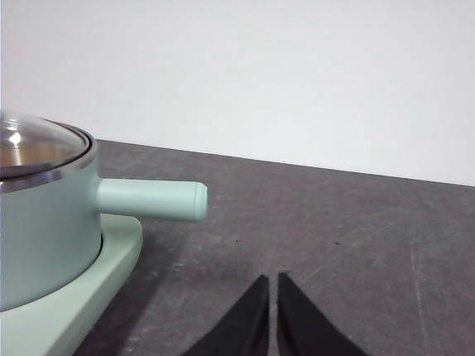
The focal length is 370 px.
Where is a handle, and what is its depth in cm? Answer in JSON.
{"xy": [154, 199], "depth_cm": 27.2}
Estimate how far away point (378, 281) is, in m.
0.407
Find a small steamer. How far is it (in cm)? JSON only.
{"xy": [45, 231], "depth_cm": 23.7}
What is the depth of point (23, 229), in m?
0.225
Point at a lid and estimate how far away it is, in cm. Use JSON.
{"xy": [37, 150], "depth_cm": 31.3}
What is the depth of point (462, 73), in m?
0.659
